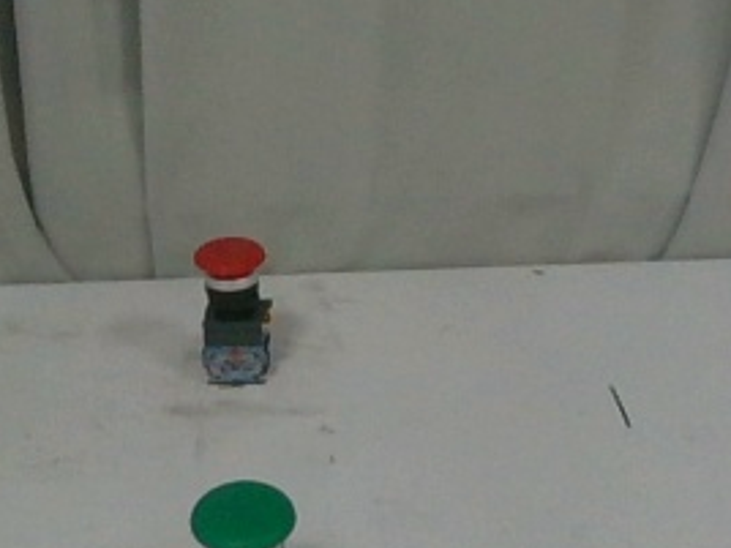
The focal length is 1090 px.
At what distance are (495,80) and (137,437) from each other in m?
0.29

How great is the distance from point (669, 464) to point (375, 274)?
25.0 cm

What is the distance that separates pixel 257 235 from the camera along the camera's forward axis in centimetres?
70.3

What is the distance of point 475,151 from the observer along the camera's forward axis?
0.68m

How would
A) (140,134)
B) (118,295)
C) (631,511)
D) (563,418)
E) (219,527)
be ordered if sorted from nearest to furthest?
1. (219,527)
2. (631,511)
3. (563,418)
4. (140,134)
5. (118,295)

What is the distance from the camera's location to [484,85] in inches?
25.66

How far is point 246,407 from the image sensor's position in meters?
0.59

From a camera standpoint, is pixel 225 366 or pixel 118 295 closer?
pixel 225 366

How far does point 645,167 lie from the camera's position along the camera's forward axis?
0.69 m

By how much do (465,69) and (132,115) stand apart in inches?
7.80

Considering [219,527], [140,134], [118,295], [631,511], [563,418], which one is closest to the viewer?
[219,527]

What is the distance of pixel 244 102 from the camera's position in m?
0.64

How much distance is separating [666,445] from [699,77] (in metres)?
0.23

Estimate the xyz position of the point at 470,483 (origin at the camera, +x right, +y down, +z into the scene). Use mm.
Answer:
(51, 104, 533)

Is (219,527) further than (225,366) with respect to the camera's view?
No

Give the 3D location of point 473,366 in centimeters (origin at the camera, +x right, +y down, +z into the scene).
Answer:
(6.1, 5.4, 62.6)

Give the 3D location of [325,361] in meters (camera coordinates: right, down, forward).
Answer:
(-0.024, 0.051, 0.631)

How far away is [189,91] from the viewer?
63.6 centimetres

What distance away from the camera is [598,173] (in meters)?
0.69

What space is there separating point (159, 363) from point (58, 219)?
129 millimetres

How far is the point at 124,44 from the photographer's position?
0.62 meters

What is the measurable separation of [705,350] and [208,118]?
1.058 ft
